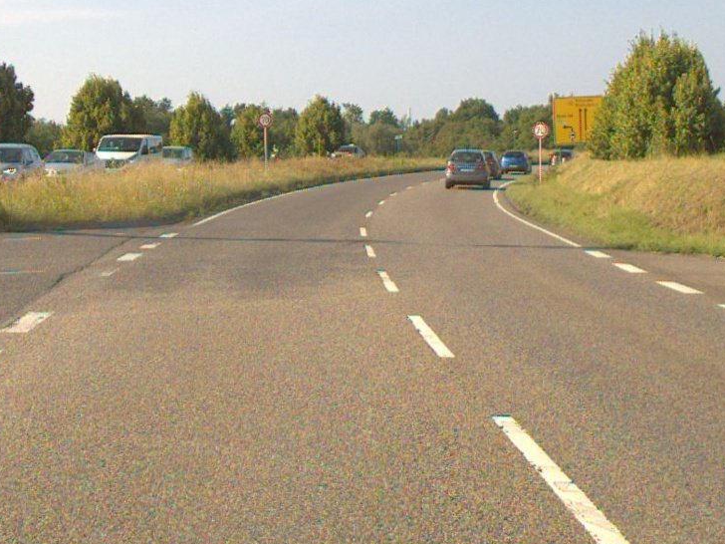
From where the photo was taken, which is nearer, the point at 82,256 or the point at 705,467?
the point at 705,467

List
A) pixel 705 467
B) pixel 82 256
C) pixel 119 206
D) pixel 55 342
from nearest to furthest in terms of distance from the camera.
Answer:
1. pixel 705 467
2. pixel 55 342
3. pixel 82 256
4. pixel 119 206

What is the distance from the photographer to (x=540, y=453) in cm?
845

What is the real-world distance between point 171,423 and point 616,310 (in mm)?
8404

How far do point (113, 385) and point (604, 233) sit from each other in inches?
803

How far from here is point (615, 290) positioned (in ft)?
62.9

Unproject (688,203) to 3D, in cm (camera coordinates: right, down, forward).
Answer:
(671, -135, 3358)

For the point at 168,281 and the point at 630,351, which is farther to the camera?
the point at 168,281

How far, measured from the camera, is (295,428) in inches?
357

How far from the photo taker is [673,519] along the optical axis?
6998 mm

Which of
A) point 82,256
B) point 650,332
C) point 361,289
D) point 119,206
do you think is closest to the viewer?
point 650,332

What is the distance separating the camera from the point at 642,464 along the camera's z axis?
27.1ft

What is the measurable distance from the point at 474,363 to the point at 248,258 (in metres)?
11.5

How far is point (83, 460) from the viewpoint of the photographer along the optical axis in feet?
26.1

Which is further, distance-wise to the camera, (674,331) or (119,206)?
(119,206)

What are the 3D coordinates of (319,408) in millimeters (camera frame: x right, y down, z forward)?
(-266, 785, 9783)

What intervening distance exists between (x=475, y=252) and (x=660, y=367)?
1355 cm

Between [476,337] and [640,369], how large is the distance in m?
2.07

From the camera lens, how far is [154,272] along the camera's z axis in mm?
20379

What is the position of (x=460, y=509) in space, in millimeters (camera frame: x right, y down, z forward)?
(421, 975, 7082)

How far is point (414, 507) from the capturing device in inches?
279

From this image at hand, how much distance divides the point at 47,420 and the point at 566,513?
3.40 metres

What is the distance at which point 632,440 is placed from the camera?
887 centimetres
